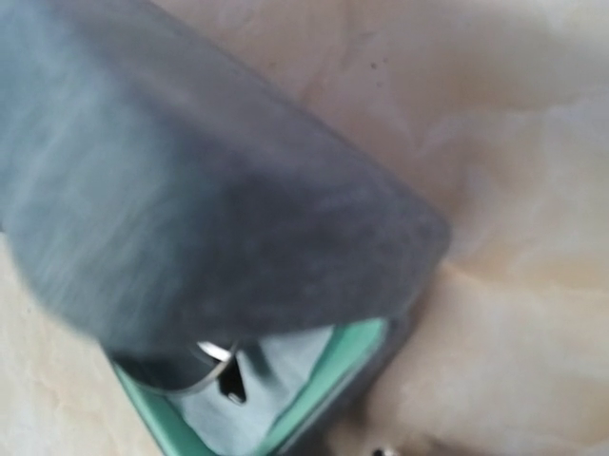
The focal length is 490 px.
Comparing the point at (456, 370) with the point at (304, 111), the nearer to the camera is the point at (456, 370).
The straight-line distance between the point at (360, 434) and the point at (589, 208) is 66 mm.
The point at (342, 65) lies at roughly 118 mm from the camera.
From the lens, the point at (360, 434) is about 101 mm away.
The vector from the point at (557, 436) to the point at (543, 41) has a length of 79 mm.
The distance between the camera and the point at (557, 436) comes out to 80 mm.
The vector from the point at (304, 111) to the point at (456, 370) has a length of 72 mm.
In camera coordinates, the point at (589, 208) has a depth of 83 mm.
